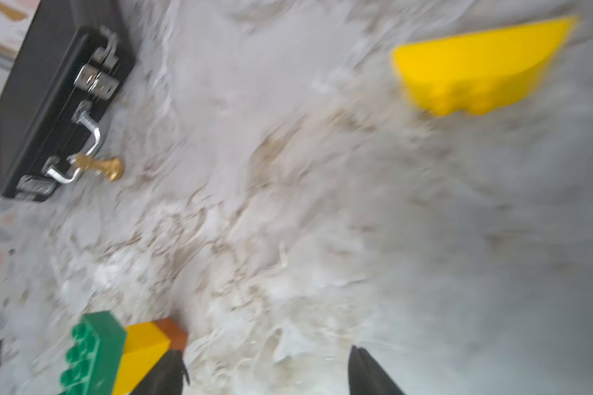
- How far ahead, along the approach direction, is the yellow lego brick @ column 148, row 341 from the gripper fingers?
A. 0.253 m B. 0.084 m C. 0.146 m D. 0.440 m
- B.
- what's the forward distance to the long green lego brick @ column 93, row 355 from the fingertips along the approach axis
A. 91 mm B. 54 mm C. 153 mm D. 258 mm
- B.
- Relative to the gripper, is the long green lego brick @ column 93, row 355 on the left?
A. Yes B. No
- A.
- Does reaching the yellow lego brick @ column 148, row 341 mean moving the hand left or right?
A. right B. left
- B.
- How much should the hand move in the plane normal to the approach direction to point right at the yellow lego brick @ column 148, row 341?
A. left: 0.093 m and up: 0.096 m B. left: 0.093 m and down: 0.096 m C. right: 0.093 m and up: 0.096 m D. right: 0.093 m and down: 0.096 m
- B.
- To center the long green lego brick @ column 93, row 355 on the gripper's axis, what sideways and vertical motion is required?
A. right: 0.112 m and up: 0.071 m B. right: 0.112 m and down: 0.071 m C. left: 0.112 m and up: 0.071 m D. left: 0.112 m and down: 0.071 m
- D.
